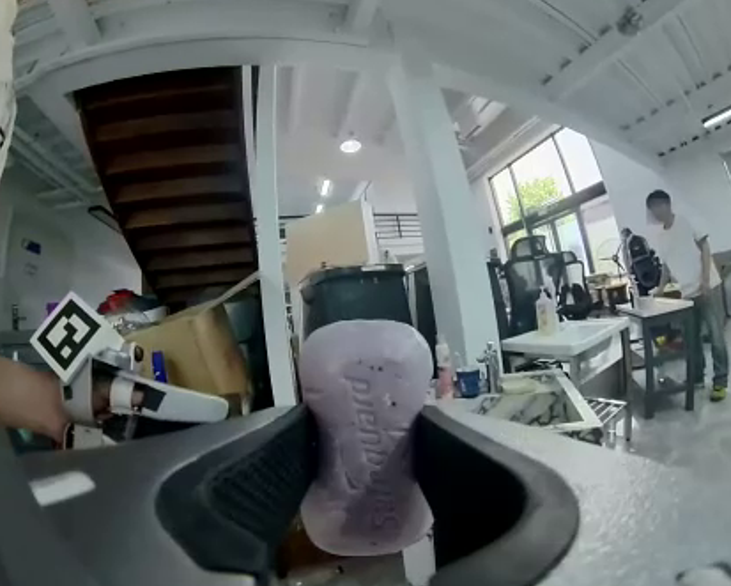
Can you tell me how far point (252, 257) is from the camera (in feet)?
8.355

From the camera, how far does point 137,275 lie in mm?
2764

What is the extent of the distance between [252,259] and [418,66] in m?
2.190

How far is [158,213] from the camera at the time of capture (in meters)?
1.981

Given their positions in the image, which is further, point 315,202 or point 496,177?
point 496,177

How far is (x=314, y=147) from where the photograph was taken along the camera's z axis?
4.677 meters

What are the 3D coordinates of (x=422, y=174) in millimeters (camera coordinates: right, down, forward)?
(300, -624, 1312)

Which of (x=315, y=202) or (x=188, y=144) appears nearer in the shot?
(x=188, y=144)

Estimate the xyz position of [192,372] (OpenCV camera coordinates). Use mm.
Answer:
(-611, 287, 833)

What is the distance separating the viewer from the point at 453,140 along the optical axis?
128.1cm

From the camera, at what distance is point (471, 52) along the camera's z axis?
58.57 inches

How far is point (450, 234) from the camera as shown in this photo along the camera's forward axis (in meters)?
1.194

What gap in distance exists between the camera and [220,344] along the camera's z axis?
3.348ft

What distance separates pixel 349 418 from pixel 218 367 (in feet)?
3.377

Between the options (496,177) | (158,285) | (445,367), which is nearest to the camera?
(445,367)

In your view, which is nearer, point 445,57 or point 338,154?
point 445,57

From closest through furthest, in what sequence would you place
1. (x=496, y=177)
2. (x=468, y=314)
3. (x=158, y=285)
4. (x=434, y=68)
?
(x=468, y=314), (x=434, y=68), (x=158, y=285), (x=496, y=177)

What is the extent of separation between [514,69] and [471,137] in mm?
4773

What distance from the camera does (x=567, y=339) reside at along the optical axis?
1.169m

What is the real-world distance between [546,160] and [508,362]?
577.7 cm

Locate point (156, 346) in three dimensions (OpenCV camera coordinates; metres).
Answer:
(-0.741, 0.197, 0.803)

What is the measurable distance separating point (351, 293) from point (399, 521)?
1.210 metres

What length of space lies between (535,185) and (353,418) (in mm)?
7023
